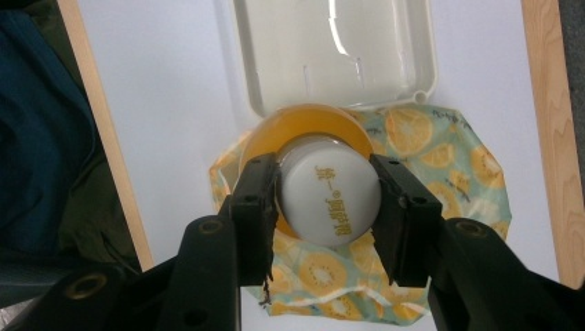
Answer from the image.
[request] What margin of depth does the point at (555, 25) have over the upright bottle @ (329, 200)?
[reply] 29.7 cm
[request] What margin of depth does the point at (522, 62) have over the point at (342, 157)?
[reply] 27.8 cm
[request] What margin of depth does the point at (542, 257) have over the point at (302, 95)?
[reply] 5.6 cm
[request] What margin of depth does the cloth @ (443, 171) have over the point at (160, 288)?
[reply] 24.4 cm
